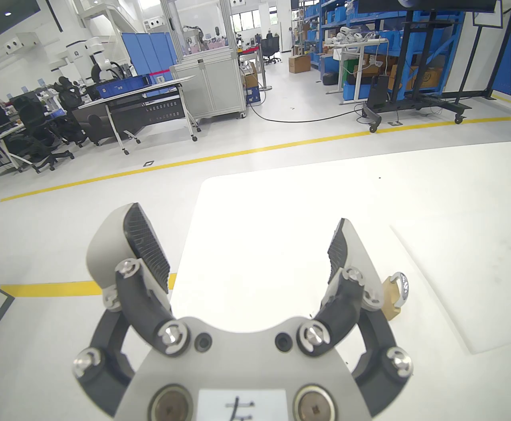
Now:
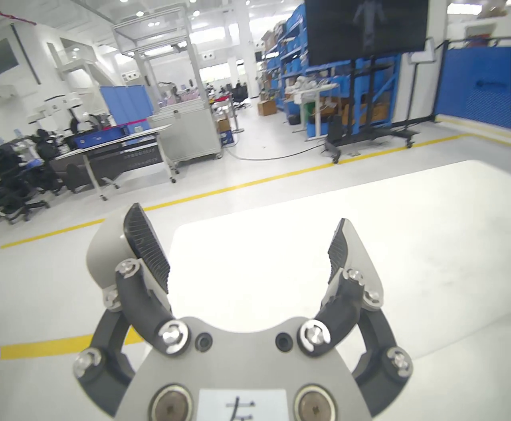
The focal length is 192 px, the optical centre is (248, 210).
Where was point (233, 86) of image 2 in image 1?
[263, 37]
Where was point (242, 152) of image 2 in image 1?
[269, 112]
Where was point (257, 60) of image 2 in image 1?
[292, 7]
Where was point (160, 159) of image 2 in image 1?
[182, 114]
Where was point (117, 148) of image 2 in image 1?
[139, 99]
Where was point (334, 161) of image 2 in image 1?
[372, 129]
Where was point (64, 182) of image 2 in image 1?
[87, 133]
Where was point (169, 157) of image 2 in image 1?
[191, 113]
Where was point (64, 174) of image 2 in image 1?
[87, 125]
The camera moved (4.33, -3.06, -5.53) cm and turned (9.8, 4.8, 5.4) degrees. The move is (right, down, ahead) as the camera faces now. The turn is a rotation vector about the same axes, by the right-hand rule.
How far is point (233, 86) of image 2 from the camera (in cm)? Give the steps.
In image 1: (263, 37)
Lens distortion: too large to triangulate
Estimated depth ≈ 688.1 cm
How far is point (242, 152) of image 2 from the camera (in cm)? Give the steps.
In image 1: (269, 112)
Lens distortion: small
With the camera's turn undone = (269, 112) rotated by (-9.8, -4.8, -5.4) degrees = (245, 150)
Parallax in x = 245 - 242 = 3 px, too small to triangulate
Estimated depth ≈ 346.7 cm
